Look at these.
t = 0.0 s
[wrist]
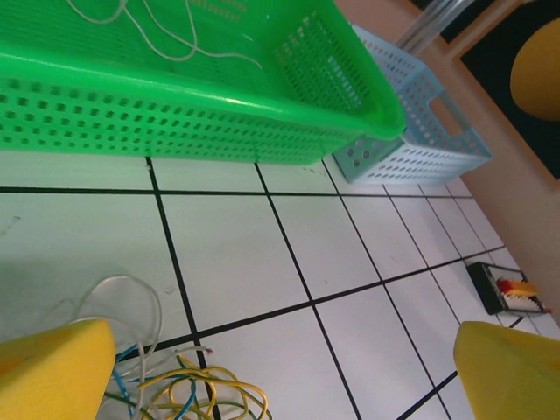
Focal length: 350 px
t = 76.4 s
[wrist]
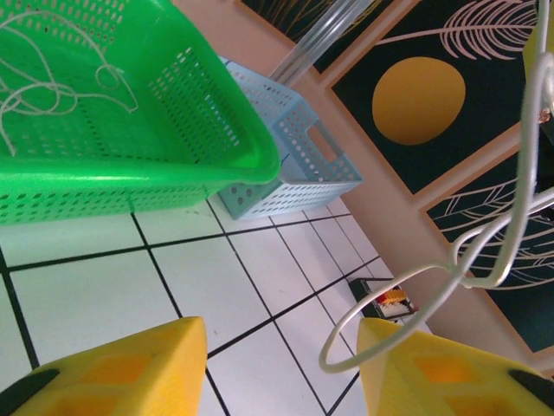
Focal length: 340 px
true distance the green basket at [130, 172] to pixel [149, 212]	14.0 cm.
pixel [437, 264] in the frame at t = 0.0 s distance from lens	41.7 cm.
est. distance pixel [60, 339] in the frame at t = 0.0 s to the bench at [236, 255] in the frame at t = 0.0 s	17.3 cm.
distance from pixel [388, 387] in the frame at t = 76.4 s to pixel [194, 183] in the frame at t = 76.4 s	17.4 cm.
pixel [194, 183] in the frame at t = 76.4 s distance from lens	21.9 cm.
